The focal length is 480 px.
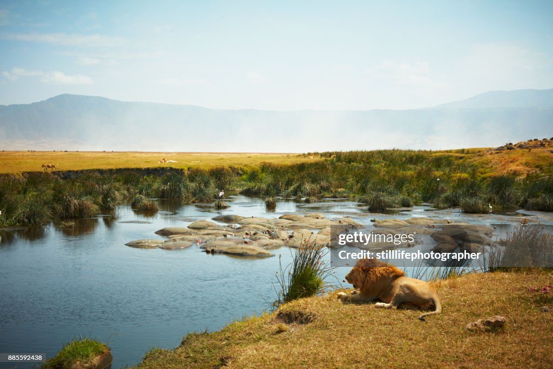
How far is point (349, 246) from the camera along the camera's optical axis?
45.0ft

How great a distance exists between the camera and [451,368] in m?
4.67

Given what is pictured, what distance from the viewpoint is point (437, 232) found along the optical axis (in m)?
15.0

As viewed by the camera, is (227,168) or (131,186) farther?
(227,168)

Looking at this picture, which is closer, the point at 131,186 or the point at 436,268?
the point at 436,268

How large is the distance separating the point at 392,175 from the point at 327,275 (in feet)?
76.0

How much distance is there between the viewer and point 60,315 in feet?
28.0

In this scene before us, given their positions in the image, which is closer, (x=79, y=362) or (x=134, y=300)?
(x=79, y=362)

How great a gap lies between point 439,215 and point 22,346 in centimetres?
1663

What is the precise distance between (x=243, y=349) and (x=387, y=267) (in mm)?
2299

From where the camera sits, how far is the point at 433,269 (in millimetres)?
9766

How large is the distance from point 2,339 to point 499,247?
8.98 meters

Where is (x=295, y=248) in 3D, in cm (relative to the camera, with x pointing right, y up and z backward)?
(52, -179, -1336)

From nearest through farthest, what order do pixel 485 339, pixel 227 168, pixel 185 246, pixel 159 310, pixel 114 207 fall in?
pixel 485 339 → pixel 159 310 → pixel 185 246 → pixel 114 207 → pixel 227 168

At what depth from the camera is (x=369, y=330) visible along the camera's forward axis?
5703mm

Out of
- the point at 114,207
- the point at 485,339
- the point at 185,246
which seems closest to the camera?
the point at 485,339

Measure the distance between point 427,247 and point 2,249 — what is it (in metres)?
12.1

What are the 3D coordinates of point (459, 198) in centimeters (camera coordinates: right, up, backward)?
(881, -65, -2294)

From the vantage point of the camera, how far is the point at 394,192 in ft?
83.1

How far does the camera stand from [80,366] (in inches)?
249

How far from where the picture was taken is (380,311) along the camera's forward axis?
6.29 metres

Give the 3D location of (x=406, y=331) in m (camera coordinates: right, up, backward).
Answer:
(1.52, -1.72, -5.58)

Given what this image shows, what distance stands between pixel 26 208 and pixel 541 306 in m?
17.7
